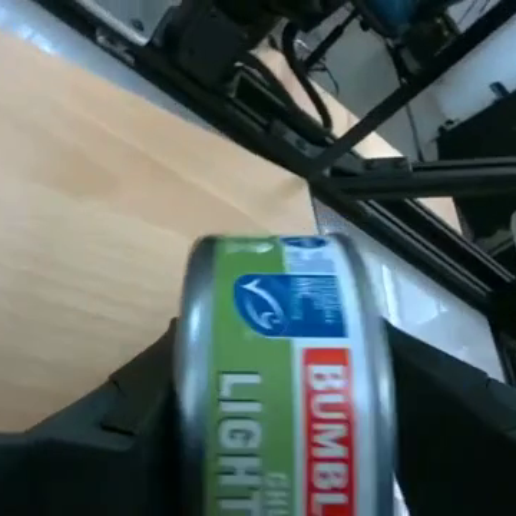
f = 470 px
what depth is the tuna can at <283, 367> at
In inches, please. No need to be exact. 3 inches
